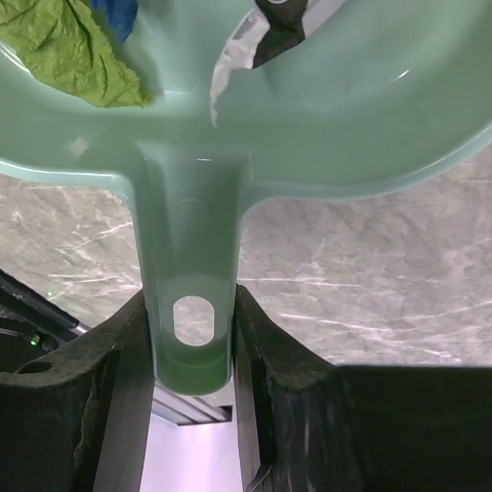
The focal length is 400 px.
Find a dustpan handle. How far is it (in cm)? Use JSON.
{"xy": [185, 204], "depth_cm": 10.0}
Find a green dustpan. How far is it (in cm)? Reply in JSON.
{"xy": [403, 86], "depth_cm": 10.3}
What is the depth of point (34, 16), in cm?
8.6
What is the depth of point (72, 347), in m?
0.09
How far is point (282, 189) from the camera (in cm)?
9.2
